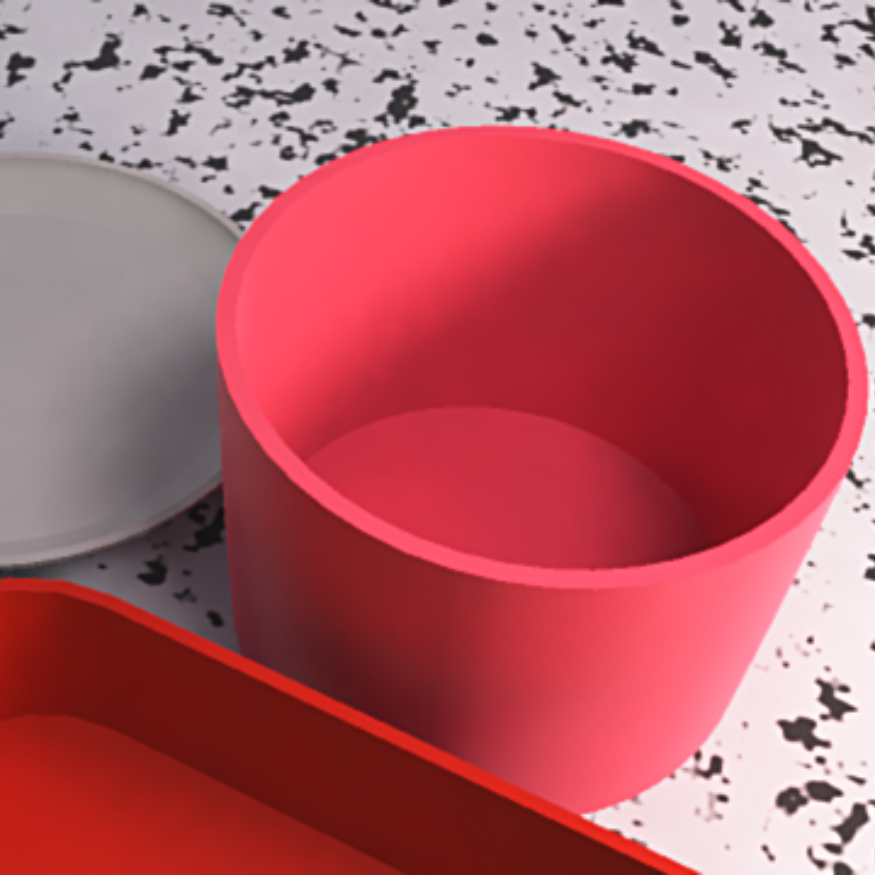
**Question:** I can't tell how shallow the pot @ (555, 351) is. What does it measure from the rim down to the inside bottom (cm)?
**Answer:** around 9.6 cm

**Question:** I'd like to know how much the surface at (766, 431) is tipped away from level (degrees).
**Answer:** around 87 deg

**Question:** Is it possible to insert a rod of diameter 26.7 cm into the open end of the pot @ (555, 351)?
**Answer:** no

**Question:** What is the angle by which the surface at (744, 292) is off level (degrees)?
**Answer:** around 88 deg

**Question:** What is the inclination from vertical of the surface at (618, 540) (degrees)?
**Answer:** around 90 deg

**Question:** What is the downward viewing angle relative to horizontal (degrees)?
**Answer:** around 47 deg

